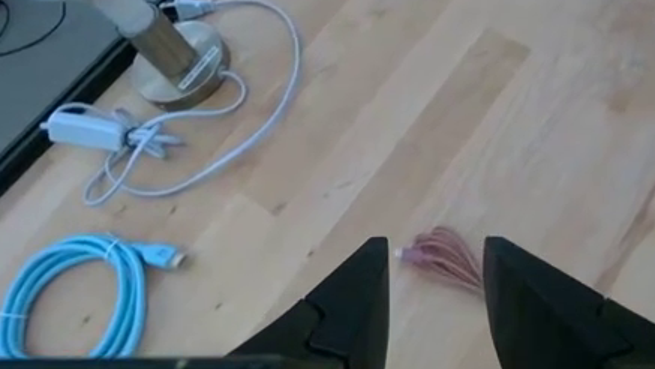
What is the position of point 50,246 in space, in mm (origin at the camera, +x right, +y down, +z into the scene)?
(-236, 53, 447)

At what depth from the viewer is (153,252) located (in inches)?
16.78

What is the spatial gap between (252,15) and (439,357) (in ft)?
1.259

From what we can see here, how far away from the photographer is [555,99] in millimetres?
383

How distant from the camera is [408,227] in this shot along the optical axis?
38.1 cm

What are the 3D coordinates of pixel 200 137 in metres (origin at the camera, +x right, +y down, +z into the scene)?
(-0.119, -0.045, 0.475)

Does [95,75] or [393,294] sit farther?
[95,75]

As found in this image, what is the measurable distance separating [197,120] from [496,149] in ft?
0.930

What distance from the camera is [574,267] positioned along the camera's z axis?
330 mm

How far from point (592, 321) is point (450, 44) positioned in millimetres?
406

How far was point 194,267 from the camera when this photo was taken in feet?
1.389

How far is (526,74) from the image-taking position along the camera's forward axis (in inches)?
15.70

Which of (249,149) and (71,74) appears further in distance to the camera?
(71,74)

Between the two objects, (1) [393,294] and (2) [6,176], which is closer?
(1) [393,294]

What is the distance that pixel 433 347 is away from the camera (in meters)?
0.341

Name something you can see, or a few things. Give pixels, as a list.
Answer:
- white cord (215, 114)
- blue coiled cable (68, 299)

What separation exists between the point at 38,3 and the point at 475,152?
2293mm

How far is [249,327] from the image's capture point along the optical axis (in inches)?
15.32
